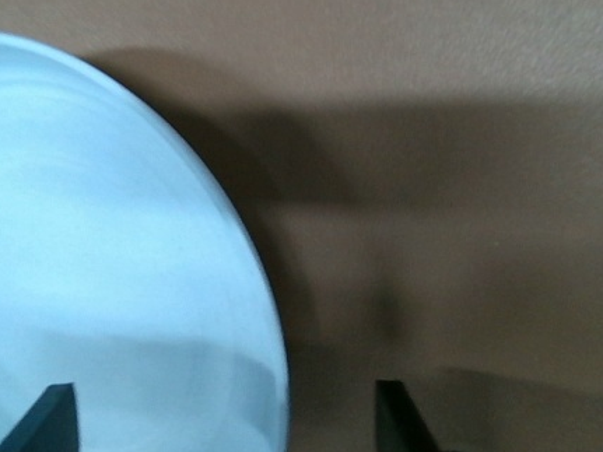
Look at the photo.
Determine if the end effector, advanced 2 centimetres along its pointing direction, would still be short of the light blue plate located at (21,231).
yep
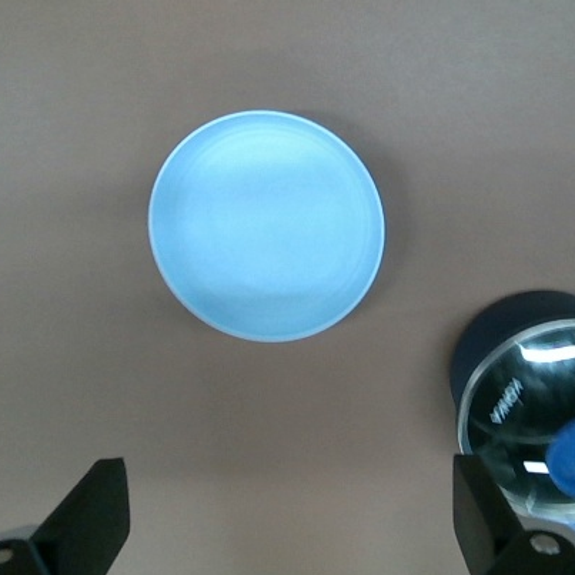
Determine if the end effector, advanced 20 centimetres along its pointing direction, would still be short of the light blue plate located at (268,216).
yep
